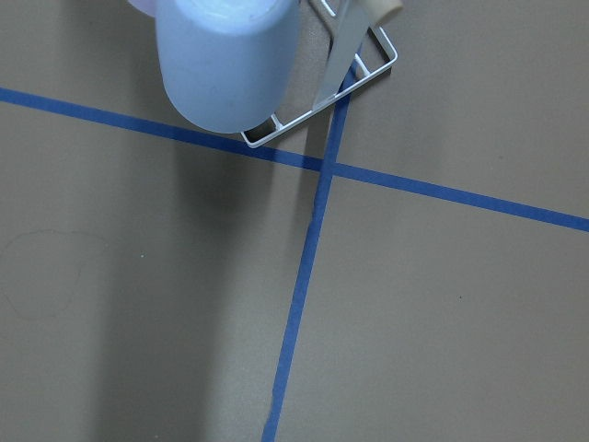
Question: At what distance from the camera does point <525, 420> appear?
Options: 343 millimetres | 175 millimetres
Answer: 343 millimetres

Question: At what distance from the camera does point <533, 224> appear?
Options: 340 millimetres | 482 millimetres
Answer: 340 millimetres

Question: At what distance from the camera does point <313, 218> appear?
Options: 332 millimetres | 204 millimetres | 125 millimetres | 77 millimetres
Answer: 332 millimetres

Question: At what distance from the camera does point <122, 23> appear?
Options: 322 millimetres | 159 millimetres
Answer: 322 millimetres

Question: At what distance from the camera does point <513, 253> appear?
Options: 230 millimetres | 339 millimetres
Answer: 339 millimetres

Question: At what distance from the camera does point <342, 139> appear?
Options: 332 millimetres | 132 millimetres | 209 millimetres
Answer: 332 millimetres

